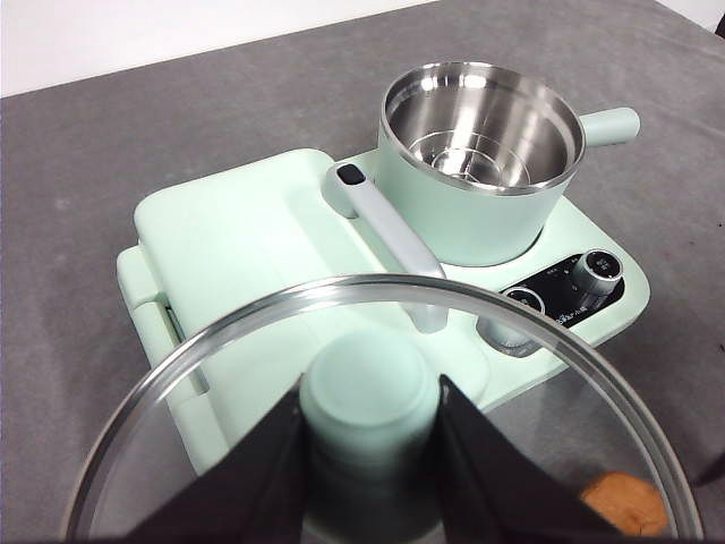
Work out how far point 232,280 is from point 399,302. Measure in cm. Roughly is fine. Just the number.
19
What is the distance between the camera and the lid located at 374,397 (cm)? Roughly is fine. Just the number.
10
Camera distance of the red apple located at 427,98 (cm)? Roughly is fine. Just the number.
not visible
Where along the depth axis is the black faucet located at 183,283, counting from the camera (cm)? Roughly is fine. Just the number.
can't see any black faucet
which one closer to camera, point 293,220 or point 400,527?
point 400,527
